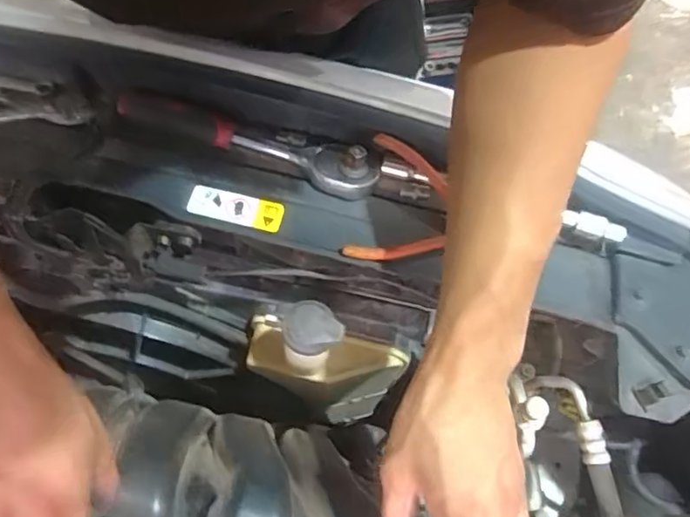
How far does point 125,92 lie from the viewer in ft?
1.63

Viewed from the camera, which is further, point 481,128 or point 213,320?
point 213,320

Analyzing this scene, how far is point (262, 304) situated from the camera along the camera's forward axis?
58.2 cm

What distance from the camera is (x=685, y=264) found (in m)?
0.50

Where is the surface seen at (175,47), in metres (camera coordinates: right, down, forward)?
(-0.148, -0.185, 0.504)

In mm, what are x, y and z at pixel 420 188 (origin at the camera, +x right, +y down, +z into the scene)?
(63, -59, 498)

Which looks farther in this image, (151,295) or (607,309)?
(151,295)

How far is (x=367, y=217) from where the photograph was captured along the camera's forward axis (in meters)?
0.50

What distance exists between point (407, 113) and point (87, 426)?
346 mm

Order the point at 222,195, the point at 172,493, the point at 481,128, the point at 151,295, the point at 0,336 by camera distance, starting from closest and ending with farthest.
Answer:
the point at 0,336
the point at 481,128
the point at 172,493
the point at 222,195
the point at 151,295

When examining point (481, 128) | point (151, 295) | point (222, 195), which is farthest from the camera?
point (151, 295)

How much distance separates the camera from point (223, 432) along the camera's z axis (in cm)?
48.5

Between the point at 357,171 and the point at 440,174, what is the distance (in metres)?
0.07

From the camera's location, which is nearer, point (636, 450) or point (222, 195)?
point (222, 195)

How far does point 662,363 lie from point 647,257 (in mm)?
90

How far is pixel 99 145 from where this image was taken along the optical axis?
479 millimetres

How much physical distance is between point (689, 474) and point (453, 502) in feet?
1.36

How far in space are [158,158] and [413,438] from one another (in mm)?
313

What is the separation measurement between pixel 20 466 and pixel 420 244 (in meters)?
0.31

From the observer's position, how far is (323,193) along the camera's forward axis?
19.67 inches

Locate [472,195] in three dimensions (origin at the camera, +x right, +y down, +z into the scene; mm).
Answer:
(78, -39, 365)

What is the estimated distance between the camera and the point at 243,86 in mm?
503

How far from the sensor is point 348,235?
49.5 cm
